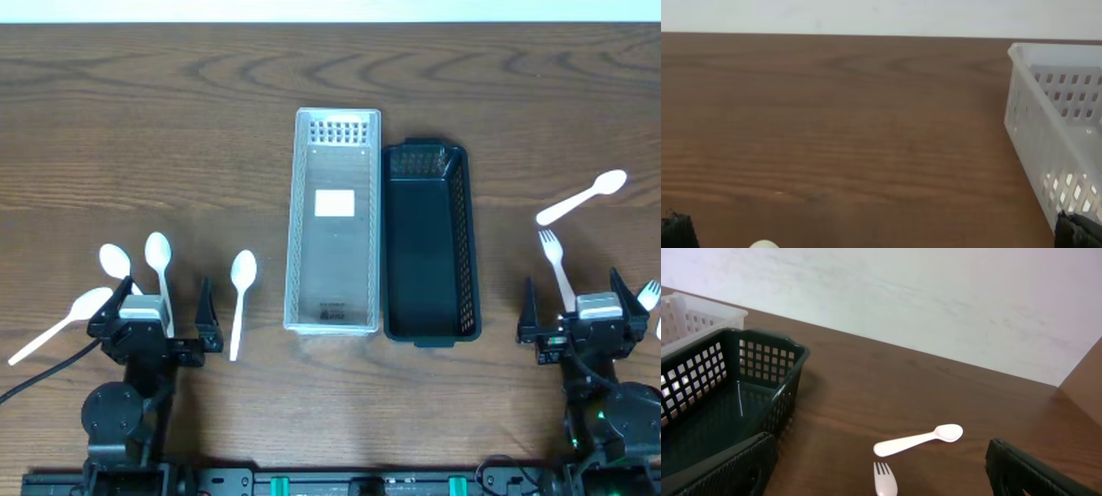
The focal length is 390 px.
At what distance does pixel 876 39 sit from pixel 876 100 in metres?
0.171

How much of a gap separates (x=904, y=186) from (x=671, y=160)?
0.707 feet

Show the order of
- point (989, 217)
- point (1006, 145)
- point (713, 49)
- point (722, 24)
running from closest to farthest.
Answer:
point (989, 217)
point (1006, 145)
point (713, 49)
point (722, 24)

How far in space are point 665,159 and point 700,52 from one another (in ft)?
0.757

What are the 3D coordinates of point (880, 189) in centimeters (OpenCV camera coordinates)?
(-0.1, 5.6, 33.8)

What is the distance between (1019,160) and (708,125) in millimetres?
316

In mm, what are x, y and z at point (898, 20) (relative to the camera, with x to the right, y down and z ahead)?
(26, -160, 589)

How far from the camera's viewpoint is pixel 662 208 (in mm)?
307

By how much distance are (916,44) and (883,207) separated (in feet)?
1.081

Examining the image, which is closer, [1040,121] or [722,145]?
[1040,121]

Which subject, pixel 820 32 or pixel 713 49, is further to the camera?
pixel 820 32

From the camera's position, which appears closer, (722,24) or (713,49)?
(713,49)

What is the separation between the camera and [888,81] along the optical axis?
0.490 meters

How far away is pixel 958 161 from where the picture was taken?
0.373m

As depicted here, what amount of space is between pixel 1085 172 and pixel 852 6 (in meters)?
0.424

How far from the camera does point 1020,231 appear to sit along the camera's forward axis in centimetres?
31.0

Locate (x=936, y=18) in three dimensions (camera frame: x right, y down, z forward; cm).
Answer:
(8.5, -16.3, 58.9)

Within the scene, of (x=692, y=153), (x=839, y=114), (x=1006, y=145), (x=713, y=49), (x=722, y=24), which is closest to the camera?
(x=692, y=153)

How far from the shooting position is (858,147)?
381 mm

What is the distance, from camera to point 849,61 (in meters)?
0.532

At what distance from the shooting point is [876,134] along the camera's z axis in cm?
40.1

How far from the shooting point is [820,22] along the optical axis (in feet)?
1.923

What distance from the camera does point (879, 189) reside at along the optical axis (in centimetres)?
33.8
